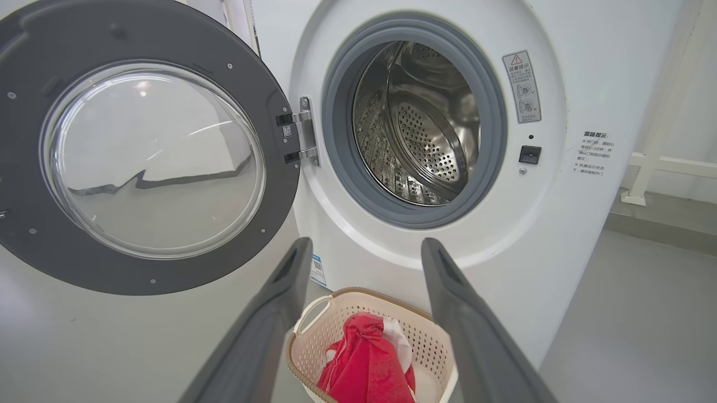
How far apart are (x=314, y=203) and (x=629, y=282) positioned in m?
0.87

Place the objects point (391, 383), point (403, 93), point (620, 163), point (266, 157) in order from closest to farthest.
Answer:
1. point (620, 163)
2. point (391, 383)
3. point (266, 157)
4. point (403, 93)

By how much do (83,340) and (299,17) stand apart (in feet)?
3.13

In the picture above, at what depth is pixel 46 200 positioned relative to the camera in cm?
33.7

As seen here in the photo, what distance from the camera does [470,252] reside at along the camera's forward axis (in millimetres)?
447

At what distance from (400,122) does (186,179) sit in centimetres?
56.0

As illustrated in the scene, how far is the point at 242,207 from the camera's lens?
1.674 ft

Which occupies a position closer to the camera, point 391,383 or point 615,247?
point 391,383

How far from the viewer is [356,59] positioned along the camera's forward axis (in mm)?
438

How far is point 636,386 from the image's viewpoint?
1.588 ft

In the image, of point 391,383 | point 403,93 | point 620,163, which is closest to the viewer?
point 620,163

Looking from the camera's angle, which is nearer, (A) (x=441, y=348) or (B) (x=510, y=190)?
(B) (x=510, y=190)

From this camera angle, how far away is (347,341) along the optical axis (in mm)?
475

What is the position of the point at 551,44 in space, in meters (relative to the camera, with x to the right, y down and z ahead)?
(0.199, -0.158, 0.271)

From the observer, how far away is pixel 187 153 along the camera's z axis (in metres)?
0.41

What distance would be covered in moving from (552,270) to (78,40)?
667mm

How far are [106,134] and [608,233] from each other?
1328 millimetres

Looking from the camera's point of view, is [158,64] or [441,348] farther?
[441,348]

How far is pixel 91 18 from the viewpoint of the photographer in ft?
1.03

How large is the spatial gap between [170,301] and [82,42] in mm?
717

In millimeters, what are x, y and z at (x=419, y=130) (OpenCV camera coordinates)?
(176, -193, 762)

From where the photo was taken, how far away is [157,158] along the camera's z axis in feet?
1.29

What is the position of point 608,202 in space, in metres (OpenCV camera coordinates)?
(0.279, 0.004, 0.294)
